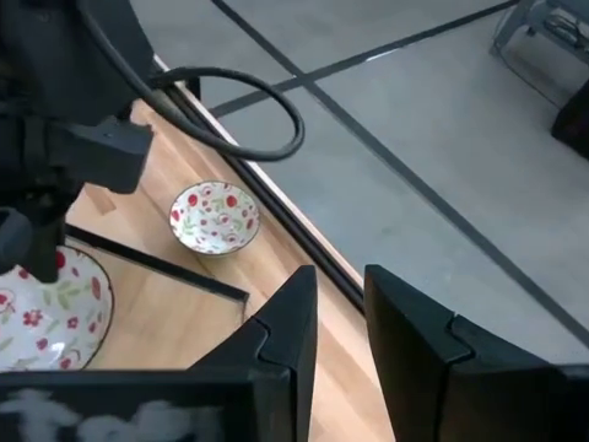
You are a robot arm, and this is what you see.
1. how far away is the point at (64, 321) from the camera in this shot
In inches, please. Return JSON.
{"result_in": 12.4}
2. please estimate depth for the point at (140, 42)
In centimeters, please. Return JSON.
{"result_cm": 19.7}
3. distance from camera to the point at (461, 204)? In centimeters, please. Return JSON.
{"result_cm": 191.9}
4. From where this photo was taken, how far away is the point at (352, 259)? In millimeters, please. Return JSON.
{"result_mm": 1646}
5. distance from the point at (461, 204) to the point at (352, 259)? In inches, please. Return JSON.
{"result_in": 26.8}
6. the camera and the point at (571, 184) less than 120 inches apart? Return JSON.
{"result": true}
